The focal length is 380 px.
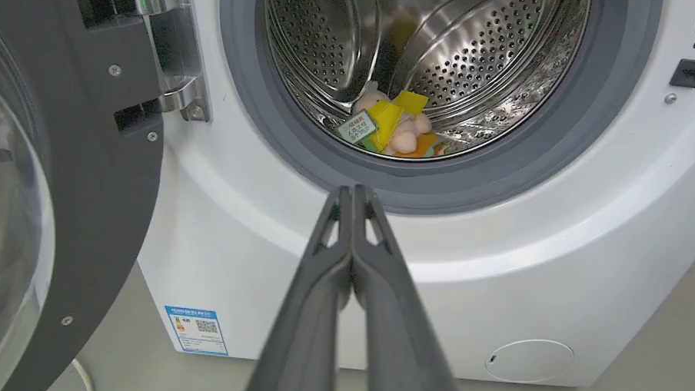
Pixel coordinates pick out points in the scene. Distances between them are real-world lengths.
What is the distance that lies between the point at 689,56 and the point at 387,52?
463mm

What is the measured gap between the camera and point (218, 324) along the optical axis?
51.0 centimetres

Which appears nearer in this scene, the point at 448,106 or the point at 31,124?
the point at 31,124

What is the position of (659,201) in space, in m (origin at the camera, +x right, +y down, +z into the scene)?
(0.285, 0.006, 0.328)

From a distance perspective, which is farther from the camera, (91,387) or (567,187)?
(91,387)

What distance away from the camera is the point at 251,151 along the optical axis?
36.4cm

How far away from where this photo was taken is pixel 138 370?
1.873 feet

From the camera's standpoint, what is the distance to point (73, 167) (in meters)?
0.249

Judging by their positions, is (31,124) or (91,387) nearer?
(31,124)

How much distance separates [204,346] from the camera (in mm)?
548

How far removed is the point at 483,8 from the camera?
1.952 ft

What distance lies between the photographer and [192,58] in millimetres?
308

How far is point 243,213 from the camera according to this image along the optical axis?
395 millimetres

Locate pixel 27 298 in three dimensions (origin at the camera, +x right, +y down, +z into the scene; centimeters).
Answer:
(-16.8, 5.4, 19.8)

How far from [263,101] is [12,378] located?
27.2cm

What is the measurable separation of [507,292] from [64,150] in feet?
1.394

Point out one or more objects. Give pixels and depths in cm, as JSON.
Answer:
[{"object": "plush laundry", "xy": [392, 127], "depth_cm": 51.3}]

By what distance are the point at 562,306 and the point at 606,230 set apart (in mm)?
119
